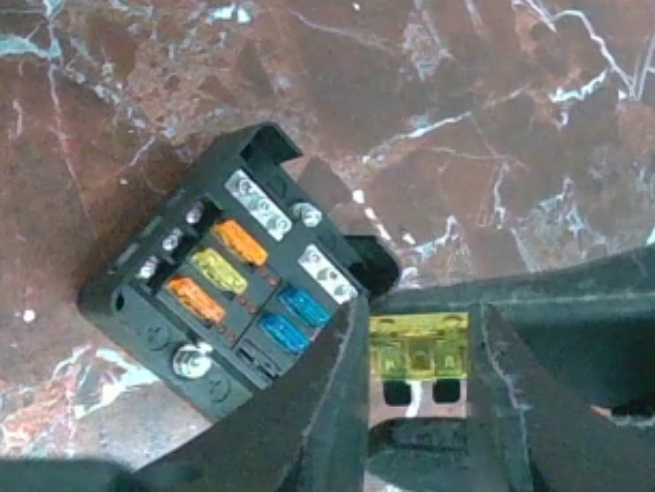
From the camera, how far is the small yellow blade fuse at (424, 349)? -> Depth: 0.147 metres.
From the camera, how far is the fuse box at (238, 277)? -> Depth: 0.288 metres.
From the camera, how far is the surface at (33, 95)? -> Depth: 0.285 metres.
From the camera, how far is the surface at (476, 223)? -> Depth: 0.398 metres.
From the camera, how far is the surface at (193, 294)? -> Depth: 0.280 metres.
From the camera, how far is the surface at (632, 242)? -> Depth: 0.468 metres.
